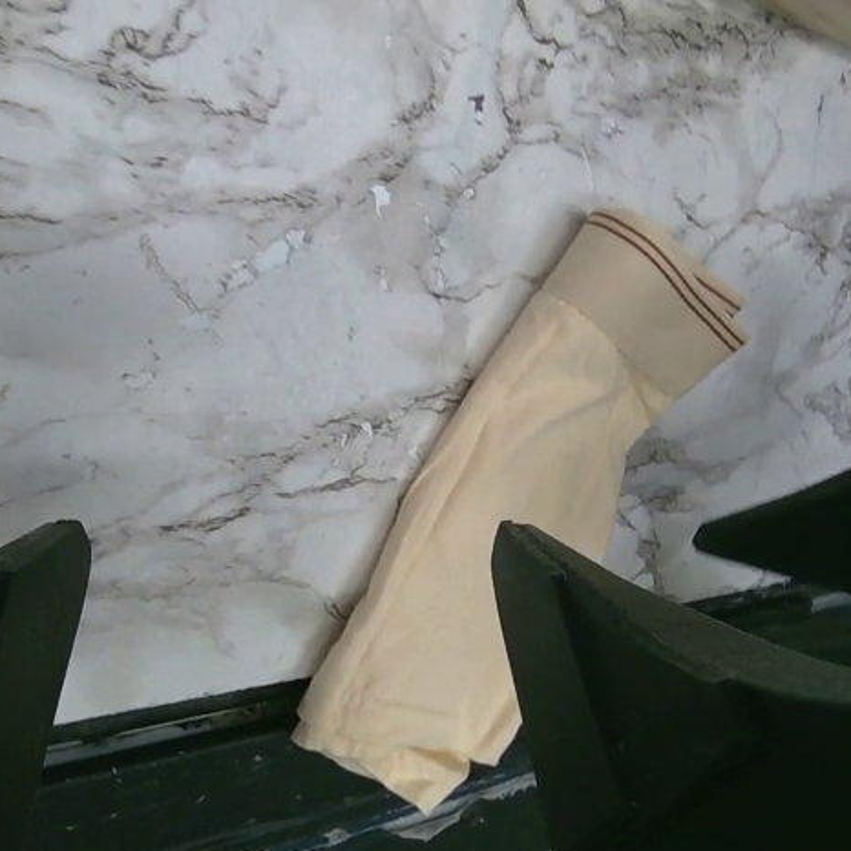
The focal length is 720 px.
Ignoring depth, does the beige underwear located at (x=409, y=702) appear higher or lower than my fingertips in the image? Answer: The beige underwear located at (x=409, y=702) is lower in the image.
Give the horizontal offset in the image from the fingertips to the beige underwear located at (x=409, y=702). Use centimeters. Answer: Approximately 4.1 cm to the right.
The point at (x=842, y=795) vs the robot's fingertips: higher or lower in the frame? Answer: The point at (x=842, y=795) is lower in the frame.
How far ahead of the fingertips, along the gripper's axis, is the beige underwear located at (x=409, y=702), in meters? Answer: Approximately 0.019 m.
